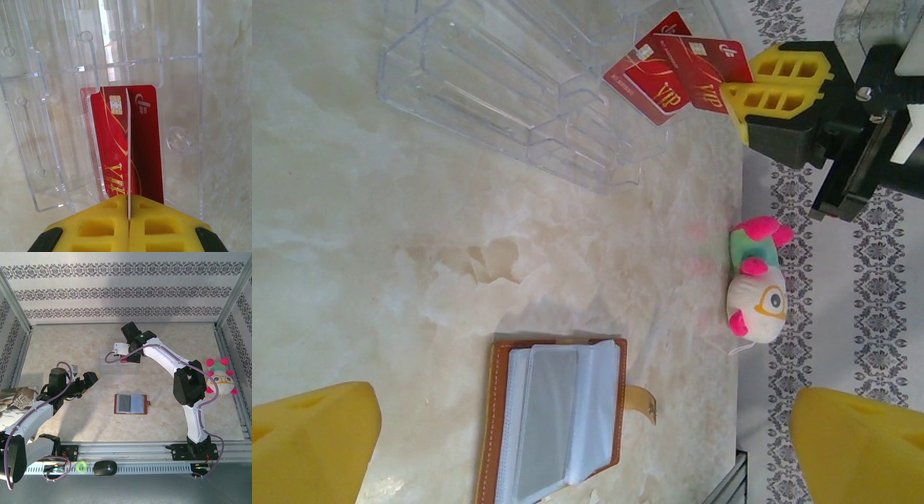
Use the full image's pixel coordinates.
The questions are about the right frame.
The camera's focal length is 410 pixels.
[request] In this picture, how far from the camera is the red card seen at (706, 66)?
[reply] 9.6 inches
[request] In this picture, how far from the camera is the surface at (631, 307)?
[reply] 15.0 inches
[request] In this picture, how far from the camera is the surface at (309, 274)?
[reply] 6.3 inches
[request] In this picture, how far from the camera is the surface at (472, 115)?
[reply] 9.0 inches
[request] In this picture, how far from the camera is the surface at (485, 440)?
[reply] 8.9 inches
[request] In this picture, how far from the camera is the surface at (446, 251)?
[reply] 8.4 inches
